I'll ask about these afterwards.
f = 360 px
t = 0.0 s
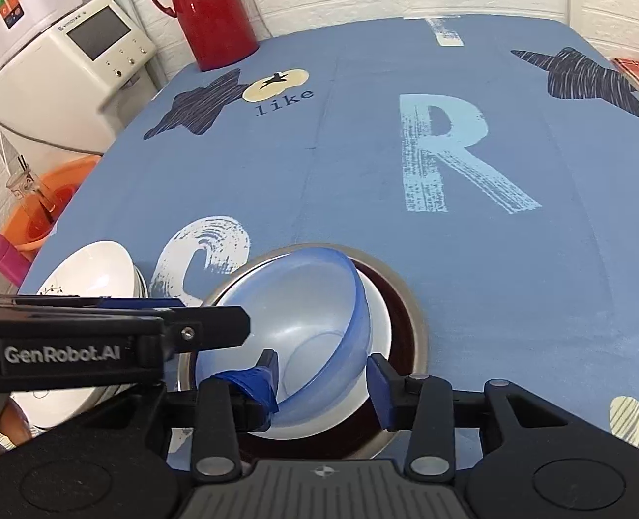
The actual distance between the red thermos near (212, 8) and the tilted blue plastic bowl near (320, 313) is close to 69 cm.
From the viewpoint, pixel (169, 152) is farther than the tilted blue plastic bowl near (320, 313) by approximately 31 cm.
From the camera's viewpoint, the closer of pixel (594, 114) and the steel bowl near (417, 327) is the steel bowl near (417, 327).
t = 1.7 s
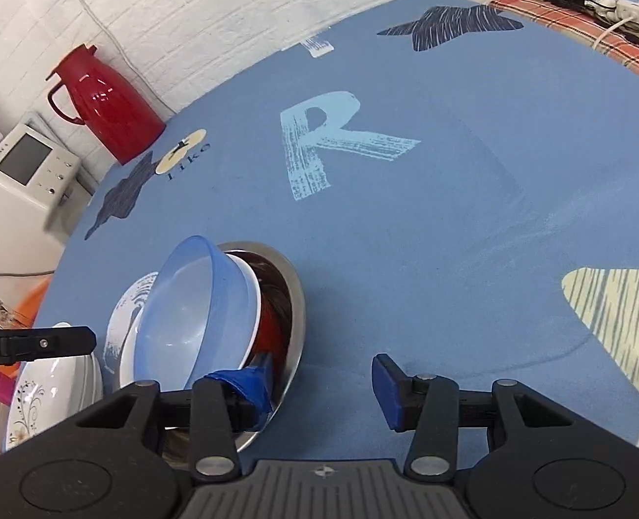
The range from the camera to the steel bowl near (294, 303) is 16 cm.
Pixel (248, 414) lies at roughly 9 cm from the camera.
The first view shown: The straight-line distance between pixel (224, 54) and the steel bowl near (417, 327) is 69 cm.
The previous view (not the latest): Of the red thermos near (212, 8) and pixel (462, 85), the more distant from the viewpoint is the red thermos near (212, 8).
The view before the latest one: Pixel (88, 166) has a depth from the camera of 75 cm.
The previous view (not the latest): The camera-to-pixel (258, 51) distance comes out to 67 cm.
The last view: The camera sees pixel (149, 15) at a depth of 60 cm.
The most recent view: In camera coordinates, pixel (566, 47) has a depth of 28 cm.
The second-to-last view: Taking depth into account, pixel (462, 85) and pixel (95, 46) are 71 cm apart.
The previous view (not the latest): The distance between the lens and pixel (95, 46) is 57 cm.
